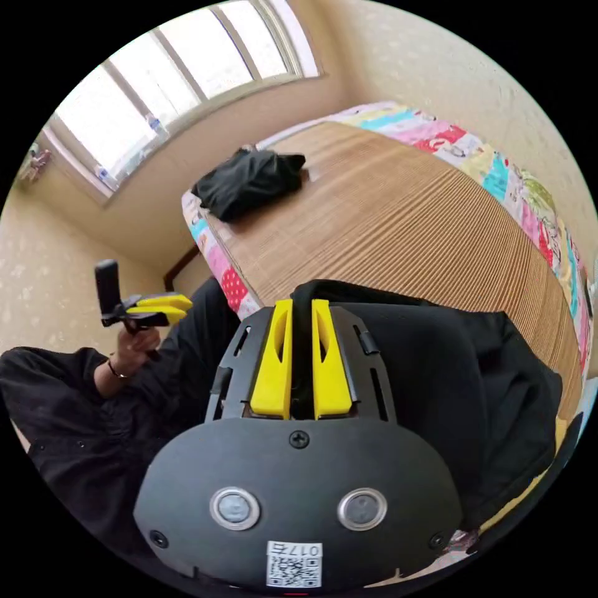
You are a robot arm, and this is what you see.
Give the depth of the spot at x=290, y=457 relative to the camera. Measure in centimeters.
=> I'd estimate 4.0 cm.
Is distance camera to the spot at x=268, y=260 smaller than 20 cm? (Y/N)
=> N.
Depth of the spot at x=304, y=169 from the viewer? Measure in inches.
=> 18.3 in from the camera.
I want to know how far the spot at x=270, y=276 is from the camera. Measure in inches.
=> It's 13.8 in away.
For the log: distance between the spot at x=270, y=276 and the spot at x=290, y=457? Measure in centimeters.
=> About 33.3 cm.
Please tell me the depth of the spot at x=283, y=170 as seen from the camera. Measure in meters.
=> Approximately 0.393 m.
